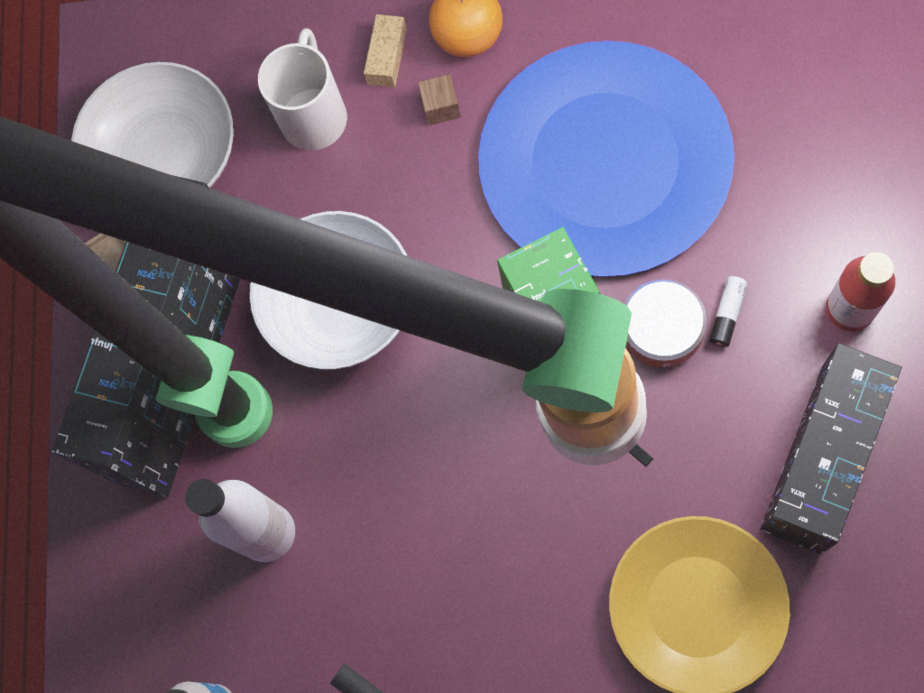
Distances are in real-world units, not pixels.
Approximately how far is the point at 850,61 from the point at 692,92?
174 millimetres

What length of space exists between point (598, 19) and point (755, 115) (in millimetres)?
205

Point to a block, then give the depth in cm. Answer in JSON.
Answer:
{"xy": [439, 99], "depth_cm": 140.9}

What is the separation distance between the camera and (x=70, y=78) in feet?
4.913

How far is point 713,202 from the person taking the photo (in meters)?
1.374

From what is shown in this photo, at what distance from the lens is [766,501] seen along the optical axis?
130.0 cm

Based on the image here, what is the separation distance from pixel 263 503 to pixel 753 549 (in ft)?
1.535

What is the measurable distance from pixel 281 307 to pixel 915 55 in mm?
726

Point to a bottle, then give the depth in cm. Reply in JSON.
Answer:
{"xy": [242, 519], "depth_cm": 117.5}

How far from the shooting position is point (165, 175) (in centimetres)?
73.5

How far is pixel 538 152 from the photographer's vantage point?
1417 mm

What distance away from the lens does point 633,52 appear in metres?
1.428

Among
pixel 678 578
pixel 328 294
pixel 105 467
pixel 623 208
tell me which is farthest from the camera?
pixel 623 208

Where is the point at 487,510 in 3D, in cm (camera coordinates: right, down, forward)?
(2.6, 16.4, 132.3)

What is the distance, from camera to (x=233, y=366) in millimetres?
1388

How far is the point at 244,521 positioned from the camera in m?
1.179

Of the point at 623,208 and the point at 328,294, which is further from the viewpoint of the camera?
the point at 623,208

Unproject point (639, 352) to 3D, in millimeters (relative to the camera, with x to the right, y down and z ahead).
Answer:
(177, 6, 1320)

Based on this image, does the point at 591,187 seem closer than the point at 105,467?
No
